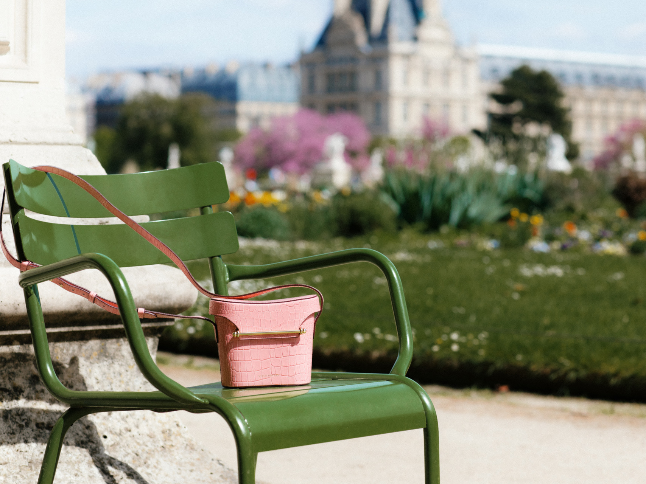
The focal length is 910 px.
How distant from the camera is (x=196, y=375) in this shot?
441 centimetres

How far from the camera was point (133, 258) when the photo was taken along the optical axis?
2178mm

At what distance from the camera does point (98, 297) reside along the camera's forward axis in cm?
180

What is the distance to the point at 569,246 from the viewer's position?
9.95 metres

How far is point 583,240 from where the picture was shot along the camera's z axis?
10.3m

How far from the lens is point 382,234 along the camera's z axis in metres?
11.6

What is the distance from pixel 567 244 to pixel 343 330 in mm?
5870

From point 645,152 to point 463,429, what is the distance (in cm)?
5484

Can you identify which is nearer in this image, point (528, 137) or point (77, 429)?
point (77, 429)

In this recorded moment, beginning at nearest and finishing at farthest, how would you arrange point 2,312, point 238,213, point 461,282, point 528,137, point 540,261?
point 2,312, point 461,282, point 540,261, point 238,213, point 528,137

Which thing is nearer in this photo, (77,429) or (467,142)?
(77,429)

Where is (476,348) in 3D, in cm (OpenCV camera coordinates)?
(72, 50, 428)

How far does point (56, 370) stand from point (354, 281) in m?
4.02

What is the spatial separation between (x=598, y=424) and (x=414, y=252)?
5.40 metres

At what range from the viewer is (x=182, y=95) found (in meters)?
61.4

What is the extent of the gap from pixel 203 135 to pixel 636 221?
46.5 m

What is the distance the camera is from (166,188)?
2205 mm

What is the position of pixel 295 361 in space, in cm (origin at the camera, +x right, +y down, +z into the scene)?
(-6, 24, 185)

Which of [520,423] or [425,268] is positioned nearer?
[520,423]

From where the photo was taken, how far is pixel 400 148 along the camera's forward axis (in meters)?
13.5

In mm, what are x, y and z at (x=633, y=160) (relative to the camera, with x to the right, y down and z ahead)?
(11945, -3150, 34836)

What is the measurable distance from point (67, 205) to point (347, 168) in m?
18.8

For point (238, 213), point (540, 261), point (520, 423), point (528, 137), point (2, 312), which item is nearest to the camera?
point (2, 312)
